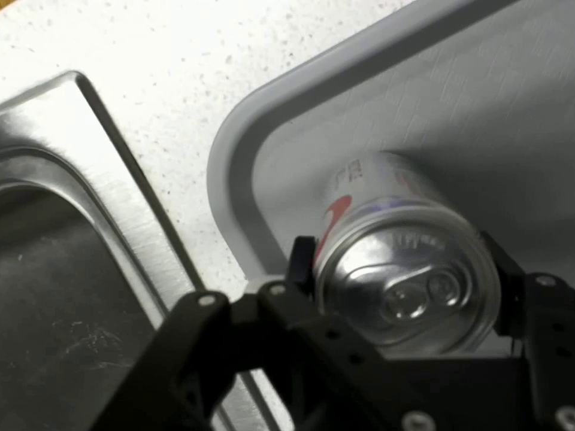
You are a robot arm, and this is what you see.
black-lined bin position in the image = No black-lined bin visible
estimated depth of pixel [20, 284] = 292 millimeters
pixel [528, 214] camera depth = 212 millimeters
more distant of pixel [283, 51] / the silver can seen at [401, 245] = Pixel [283, 51]
